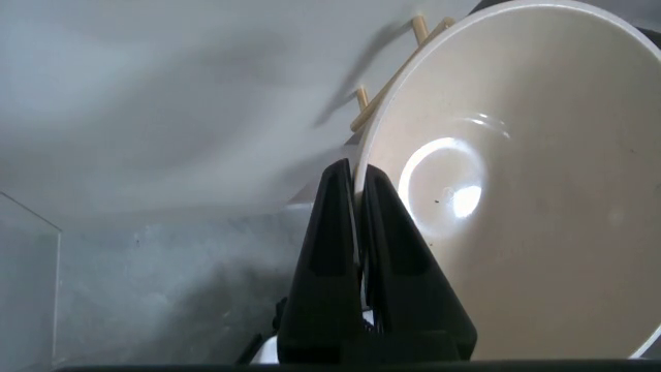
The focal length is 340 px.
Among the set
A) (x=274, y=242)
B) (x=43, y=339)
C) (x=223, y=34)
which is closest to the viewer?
(x=223, y=34)

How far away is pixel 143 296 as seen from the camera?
69.7 cm

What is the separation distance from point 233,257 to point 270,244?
3.76 inches

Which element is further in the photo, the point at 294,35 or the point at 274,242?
the point at 274,242

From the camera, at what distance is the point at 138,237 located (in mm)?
725

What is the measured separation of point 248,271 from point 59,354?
380mm

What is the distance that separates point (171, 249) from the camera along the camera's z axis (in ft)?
2.457

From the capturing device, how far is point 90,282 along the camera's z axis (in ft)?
2.179

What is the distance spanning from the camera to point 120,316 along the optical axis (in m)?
0.670

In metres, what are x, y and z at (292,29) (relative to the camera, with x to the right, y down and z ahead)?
(-0.028, -0.118, 0.243)

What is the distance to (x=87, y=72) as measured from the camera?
0.242 m

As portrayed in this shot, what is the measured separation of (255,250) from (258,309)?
0.458 feet

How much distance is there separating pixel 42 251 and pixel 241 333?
16.38 inches

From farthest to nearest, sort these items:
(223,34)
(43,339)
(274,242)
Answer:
(274,242) → (43,339) → (223,34)

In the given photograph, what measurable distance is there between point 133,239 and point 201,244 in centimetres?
14.2

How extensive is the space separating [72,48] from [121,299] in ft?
2.018

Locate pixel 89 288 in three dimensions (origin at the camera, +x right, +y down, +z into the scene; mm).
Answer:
(-483, 196, 661)

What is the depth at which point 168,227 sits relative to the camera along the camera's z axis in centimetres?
75.6

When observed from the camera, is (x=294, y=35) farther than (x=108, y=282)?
No

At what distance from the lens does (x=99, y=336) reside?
646 millimetres

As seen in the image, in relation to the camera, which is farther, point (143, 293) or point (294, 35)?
point (143, 293)

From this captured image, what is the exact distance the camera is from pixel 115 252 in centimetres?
69.7

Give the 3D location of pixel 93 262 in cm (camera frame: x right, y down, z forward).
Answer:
(-48.5, 14.7, 67.6)
